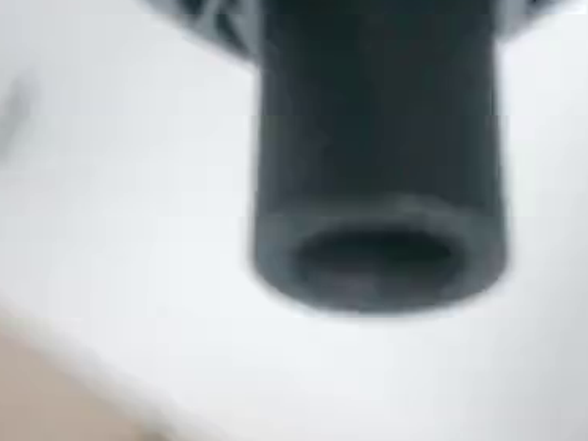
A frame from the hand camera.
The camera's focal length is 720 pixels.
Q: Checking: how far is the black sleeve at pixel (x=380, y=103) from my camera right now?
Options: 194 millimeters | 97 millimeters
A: 97 millimeters
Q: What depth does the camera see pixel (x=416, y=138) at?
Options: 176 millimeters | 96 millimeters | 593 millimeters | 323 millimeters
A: 96 millimeters
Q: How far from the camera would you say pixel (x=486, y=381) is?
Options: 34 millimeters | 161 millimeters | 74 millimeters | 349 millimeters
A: 349 millimeters
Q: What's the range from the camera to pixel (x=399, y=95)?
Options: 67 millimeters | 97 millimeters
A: 97 millimeters
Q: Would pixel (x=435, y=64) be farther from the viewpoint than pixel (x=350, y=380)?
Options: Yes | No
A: No
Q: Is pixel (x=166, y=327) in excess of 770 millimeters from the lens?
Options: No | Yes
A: No
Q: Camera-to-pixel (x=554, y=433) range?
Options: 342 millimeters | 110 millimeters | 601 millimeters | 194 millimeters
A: 342 millimeters
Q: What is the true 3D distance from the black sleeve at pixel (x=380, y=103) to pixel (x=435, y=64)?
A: 11 millimeters.
